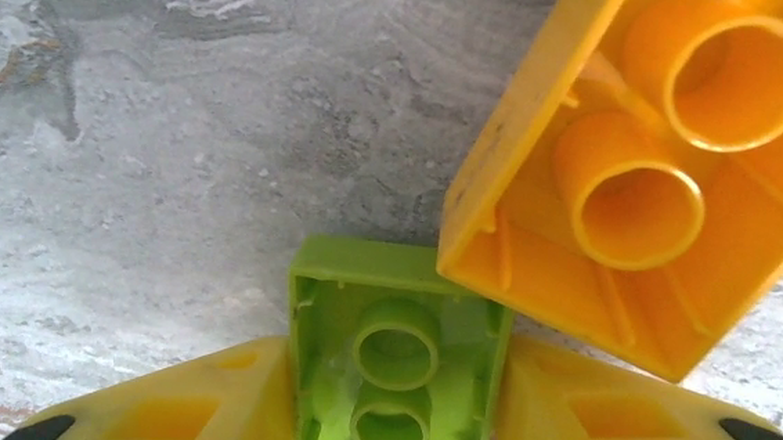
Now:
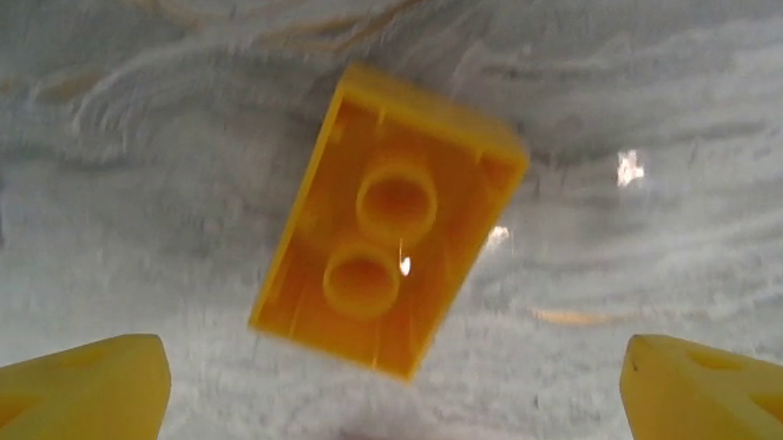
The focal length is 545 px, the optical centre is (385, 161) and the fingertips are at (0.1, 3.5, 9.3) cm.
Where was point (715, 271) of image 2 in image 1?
out of view
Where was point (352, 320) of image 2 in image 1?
[609, 269]
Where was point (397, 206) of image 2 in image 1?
[722, 84]
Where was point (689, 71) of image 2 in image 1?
out of view
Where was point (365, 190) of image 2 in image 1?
[684, 60]
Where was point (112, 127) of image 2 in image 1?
out of view
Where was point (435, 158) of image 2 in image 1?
out of view
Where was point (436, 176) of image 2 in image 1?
out of view
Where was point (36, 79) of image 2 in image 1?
out of view
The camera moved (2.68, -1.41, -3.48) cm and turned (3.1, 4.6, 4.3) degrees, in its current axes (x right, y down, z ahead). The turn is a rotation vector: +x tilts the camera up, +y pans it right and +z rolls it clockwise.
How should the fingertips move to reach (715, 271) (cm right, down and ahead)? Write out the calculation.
Match in image 1: out of view, so can't triangulate
Estimated depth ≈ 11.5 cm
Right of the camera ≈ 7.1 cm
Down from the camera ≈ 2.4 cm
From the fingertips = (right, down, depth) − fingertips = (7.1, 2.4, 11.5) − (0.1, 3.5, 9.3) = (7.0, -1.1, 2.2) cm
Between the fingers? no
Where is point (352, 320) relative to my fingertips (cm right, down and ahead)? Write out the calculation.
Match in image 1: (609, 269)
Lens distortion: small
Without the rotation = (609, 269) rotated by (-3.1, -4.6, -4.3) degrees = (570, 281)
Shift in x = 570 − 352 = 218 px
Pixels from centre = 570 − 385 = 185 px
Depth = (focal length × move right − pixels from centre × move ahead) / shift = (545 × 2.68 − 185 × (-3.48)) / 218 = (1460.6 − (-643.8)) / 218 = 2104.4 / 218 = 9.7 cm
Right of the camera = (x − centre x) × depth / focal length = (352 − 385) × 9.7 / 545 = -0.6 cm
Down from the camera = (y − centre y) × depth / focal length = (320 − 161) × 9.7 / 545 = 2.8 cm
From the fingertips = (right, down, depth) − fingertips = (-0.6, 2.8, 9.7) − (0.1, 3.5, 9.3) = (-0.7, -0.7, 0.4) cm
Between the fingers? maybe
